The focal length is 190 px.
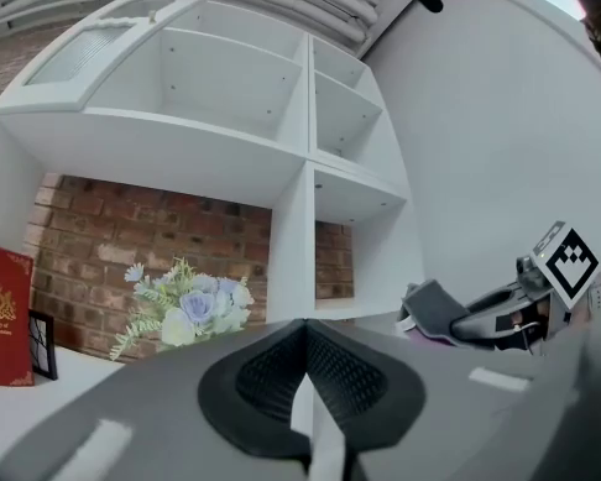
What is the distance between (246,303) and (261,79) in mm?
561

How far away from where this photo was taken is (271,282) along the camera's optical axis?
427 millimetres

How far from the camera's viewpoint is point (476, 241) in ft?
1.599

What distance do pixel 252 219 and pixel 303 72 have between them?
1.431ft

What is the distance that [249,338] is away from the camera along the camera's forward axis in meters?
0.086

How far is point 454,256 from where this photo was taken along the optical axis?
0.562 meters

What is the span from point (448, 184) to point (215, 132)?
0.789 metres

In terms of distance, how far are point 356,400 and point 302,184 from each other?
295mm

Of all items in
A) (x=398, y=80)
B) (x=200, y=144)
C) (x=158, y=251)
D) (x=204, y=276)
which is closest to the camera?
(x=200, y=144)

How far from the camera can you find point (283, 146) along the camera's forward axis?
0.290 metres

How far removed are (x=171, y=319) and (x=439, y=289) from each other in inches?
13.12

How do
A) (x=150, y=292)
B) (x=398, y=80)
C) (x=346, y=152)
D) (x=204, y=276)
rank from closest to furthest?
(x=150, y=292) < (x=204, y=276) < (x=346, y=152) < (x=398, y=80)

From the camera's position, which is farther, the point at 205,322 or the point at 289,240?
the point at 289,240

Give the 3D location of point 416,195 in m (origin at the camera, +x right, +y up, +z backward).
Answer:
(0.515, 0.195, -0.732)

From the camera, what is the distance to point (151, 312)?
0.199 m

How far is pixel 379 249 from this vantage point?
47.7cm

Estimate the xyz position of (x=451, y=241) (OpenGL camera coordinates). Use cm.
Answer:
(56.0, -1.1, -57.4)

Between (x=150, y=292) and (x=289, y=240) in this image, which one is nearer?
(x=150, y=292)

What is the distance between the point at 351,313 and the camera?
0.272 metres

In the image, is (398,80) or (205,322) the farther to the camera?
(398,80)

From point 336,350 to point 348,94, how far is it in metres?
0.624

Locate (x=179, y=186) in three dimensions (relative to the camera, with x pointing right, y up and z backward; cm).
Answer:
(-28.8, 12.6, -39.4)

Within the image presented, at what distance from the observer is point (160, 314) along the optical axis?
195 mm
